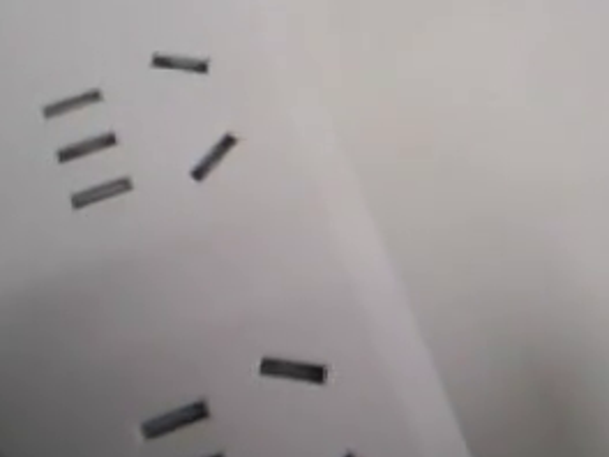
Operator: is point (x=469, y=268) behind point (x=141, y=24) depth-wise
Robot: yes
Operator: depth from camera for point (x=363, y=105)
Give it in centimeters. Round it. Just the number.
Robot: 16
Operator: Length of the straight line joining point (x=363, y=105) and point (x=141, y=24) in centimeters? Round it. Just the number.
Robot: 4
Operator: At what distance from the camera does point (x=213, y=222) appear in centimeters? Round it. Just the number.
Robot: 12
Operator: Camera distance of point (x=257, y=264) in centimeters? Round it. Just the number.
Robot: 12
